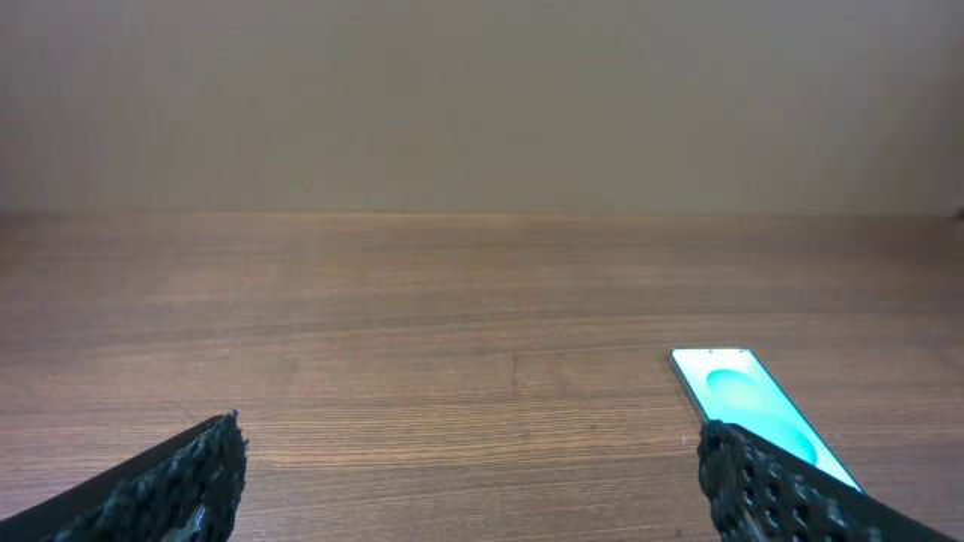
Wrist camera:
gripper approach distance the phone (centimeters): 20.7
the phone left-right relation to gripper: right
